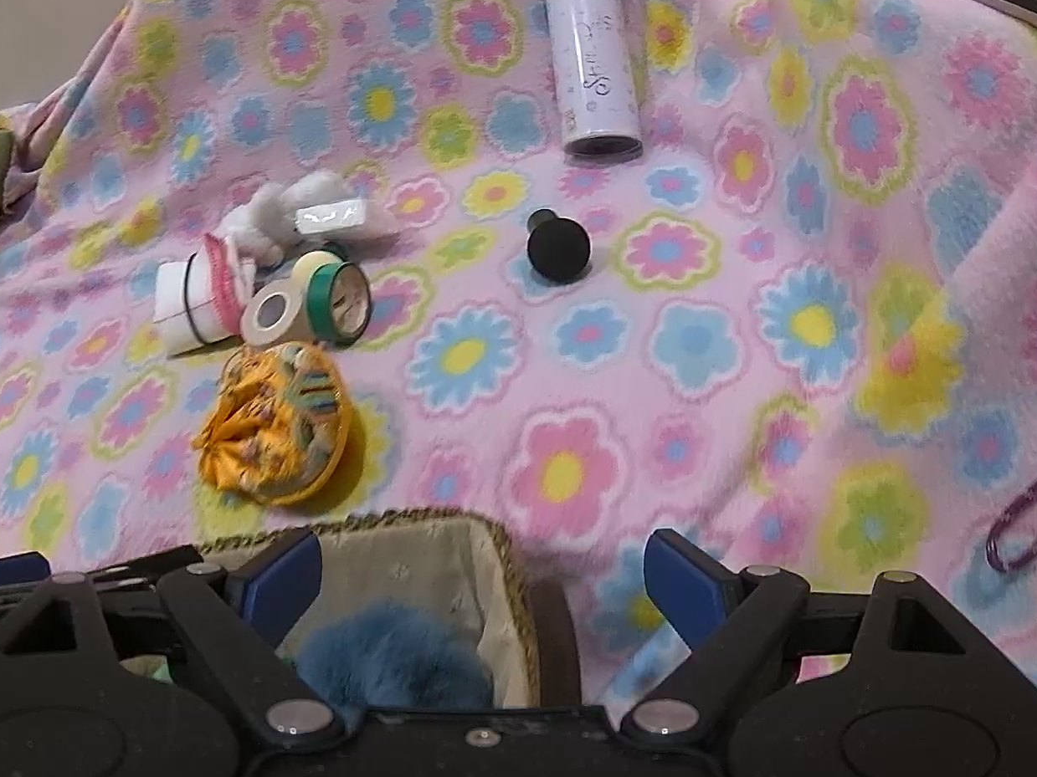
### From the camera's viewpoint, should the beige tape roll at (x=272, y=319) be moved right or left to close the sideways gap to the black round-headed knob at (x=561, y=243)?
right

### If the goal is to get the beige tape roll nearer the photo's vertical midline, should I tap its right or left side?
left

